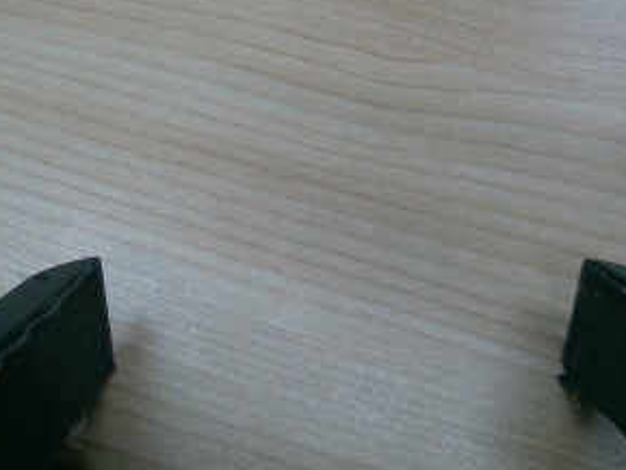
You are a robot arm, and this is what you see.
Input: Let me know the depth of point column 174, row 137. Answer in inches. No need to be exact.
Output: Around 5 inches.
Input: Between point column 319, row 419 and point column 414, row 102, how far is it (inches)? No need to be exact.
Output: Roughly 3 inches.
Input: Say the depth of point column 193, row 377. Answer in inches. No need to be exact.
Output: Somewhere near 4 inches.
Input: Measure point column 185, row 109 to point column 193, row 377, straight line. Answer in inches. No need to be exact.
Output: Roughly 3 inches in a straight line.
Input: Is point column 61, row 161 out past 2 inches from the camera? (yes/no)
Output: yes
